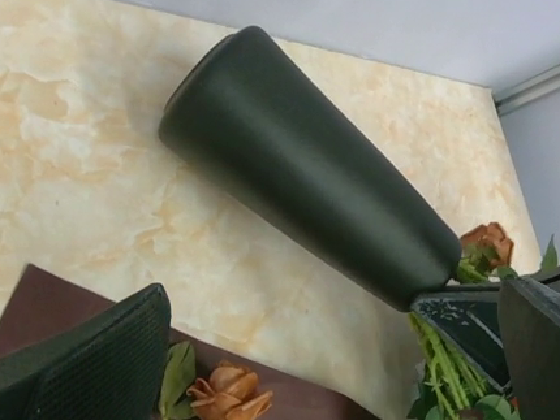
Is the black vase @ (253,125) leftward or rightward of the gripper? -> left
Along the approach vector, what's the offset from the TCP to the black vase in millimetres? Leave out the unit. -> 180
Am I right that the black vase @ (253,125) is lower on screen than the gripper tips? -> no
